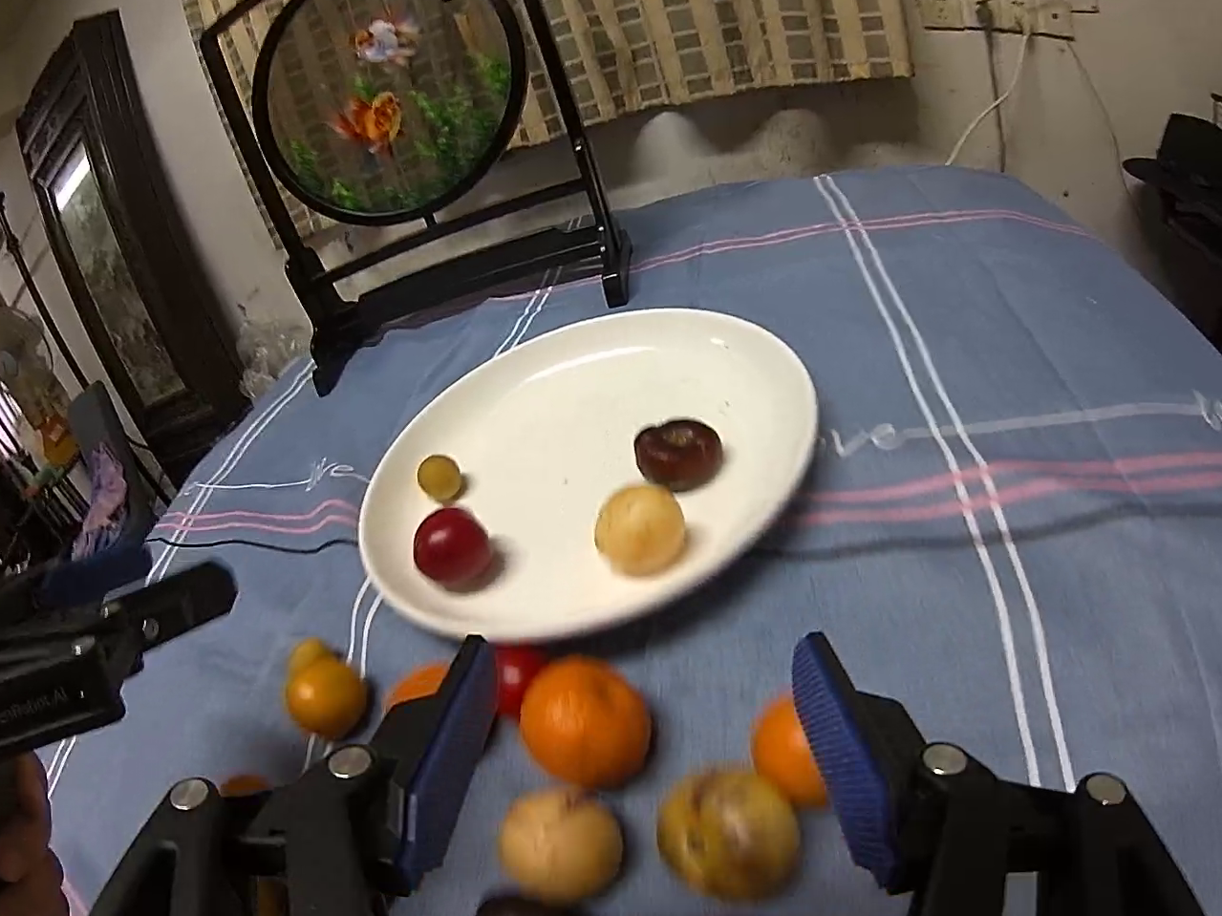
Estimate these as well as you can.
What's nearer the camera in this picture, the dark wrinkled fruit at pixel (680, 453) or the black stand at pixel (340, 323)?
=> dark wrinkled fruit
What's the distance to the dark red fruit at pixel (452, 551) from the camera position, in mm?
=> 261
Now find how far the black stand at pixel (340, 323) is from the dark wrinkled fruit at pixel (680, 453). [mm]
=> 514
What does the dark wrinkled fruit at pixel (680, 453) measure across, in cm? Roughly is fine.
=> 4
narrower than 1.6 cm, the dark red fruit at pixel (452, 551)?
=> No.
